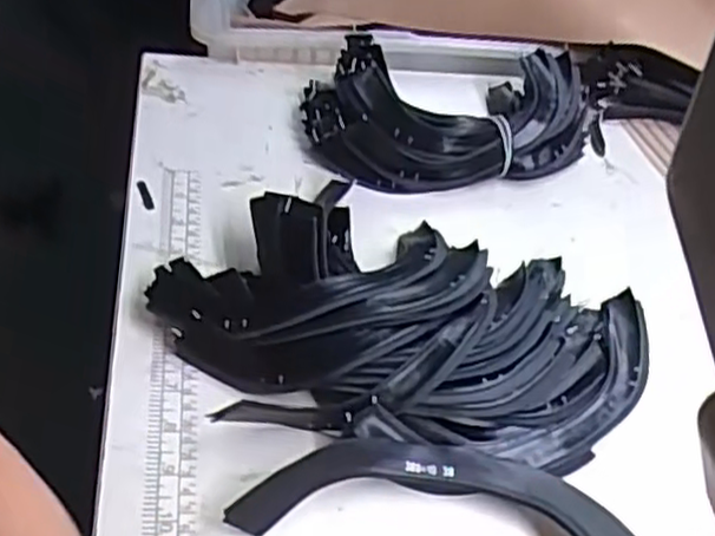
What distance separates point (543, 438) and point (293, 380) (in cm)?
13.8

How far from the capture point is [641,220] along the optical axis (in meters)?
0.59

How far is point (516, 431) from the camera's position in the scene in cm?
46.3

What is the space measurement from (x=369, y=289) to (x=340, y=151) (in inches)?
5.44

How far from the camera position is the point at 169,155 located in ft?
1.88

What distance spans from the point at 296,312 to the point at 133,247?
4.79 inches

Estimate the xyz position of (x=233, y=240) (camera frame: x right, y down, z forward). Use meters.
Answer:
(-0.076, -0.017, 0.527)

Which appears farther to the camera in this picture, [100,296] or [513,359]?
[100,296]

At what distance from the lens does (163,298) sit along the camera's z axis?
480 mm

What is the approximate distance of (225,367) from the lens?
1.513 feet

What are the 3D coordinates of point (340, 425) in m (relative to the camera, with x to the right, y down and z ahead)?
(-0.009, 0.082, 0.445)

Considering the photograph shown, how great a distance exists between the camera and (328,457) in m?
0.42

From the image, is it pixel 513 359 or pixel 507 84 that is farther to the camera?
pixel 507 84

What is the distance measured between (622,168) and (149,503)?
15.80 inches

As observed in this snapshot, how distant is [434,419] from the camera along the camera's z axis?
0.45 m

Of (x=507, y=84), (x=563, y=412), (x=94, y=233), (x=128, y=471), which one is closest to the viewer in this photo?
(x=128, y=471)

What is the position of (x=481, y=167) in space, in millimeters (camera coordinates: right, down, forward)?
(84, -68, 577)

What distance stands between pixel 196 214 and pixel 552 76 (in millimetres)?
257

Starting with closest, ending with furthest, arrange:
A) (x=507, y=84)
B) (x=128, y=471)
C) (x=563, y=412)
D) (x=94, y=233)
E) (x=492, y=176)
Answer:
1. (x=128, y=471)
2. (x=563, y=412)
3. (x=492, y=176)
4. (x=507, y=84)
5. (x=94, y=233)

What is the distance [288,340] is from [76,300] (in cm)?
122.5

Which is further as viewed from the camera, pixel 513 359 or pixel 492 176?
pixel 492 176

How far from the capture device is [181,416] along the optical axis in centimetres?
45.2

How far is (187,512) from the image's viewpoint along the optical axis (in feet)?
1.36
